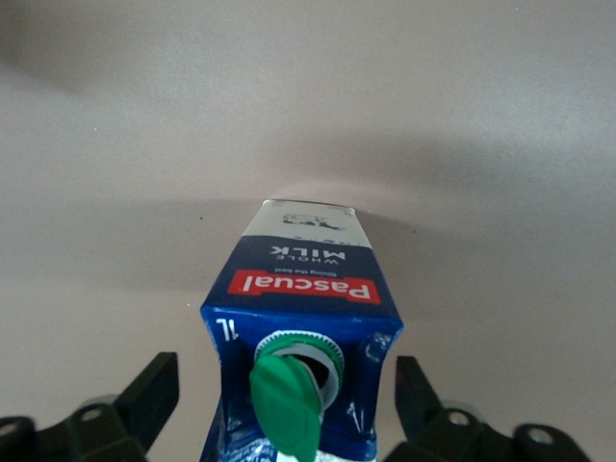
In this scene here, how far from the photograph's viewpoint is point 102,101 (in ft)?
0.930

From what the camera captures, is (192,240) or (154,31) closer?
(154,31)

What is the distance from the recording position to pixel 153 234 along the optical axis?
31.5cm

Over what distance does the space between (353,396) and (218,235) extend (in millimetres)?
214

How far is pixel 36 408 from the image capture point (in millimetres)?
367

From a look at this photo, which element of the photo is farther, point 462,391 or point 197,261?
point 462,391

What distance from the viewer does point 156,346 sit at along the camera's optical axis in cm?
34.7

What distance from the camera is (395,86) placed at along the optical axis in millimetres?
281

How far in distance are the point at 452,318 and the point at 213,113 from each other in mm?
271

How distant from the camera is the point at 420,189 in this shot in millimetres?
304

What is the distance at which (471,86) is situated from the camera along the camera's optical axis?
281 millimetres

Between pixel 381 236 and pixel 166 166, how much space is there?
185 millimetres

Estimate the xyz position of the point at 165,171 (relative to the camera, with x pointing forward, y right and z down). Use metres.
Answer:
(0.300, -0.118, -0.051)

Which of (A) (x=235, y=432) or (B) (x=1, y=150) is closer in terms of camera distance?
(A) (x=235, y=432)

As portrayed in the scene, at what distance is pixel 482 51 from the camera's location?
0.274 meters

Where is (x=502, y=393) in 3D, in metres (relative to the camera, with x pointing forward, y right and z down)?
(0.363, 0.188, 0.155)

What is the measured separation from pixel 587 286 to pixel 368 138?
0.239 m
